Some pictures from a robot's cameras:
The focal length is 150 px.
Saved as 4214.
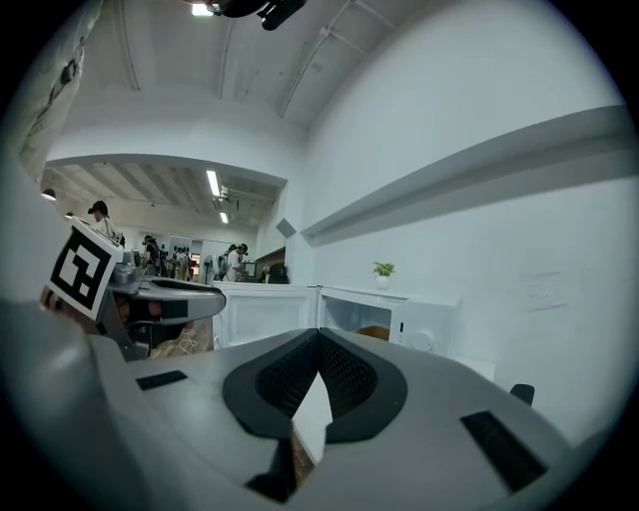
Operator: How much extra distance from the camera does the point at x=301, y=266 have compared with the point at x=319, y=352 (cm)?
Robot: 150.0 centimeters, approximately.
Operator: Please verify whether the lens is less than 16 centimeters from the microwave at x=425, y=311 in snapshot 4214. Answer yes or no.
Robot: No.
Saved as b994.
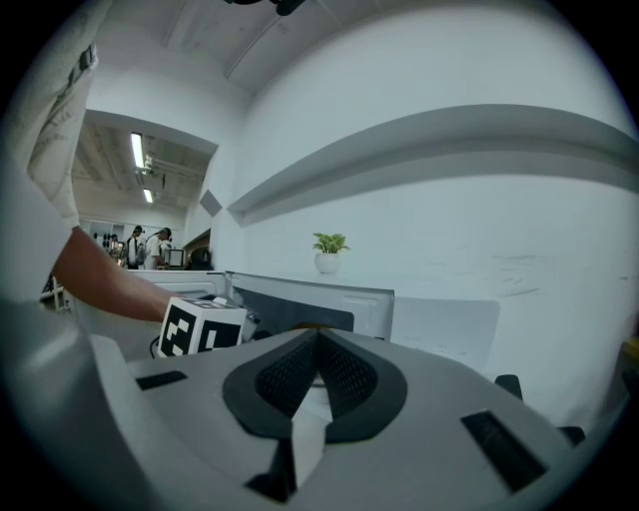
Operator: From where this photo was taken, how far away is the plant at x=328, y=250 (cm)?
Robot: It's roughly 33.0 centimeters from the lens.
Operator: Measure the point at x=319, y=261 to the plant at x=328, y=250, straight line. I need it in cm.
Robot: Around 3.3 centimeters.
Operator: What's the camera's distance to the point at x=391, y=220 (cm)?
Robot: That's 50.7 centimeters.
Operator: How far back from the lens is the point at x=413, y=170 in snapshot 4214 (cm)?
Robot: Looks like 51.4 centimeters.
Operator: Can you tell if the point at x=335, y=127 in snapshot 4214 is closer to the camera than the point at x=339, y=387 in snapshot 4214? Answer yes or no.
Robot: No.
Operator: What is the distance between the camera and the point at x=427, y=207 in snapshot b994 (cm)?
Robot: Its depth is about 43.0 centimeters.
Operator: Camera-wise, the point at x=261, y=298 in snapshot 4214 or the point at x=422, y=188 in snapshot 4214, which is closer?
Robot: The point at x=261, y=298 in snapshot 4214 is nearer the lens.
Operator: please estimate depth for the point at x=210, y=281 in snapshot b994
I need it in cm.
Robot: Maybe 28.0 centimeters.
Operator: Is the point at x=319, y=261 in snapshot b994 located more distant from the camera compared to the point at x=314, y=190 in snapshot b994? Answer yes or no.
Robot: No.
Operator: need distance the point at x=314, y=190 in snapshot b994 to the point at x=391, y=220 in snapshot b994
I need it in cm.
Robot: It comes to 43.3 centimeters.
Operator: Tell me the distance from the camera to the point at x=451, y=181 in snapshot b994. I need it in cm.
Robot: Looks like 37.5 centimeters.
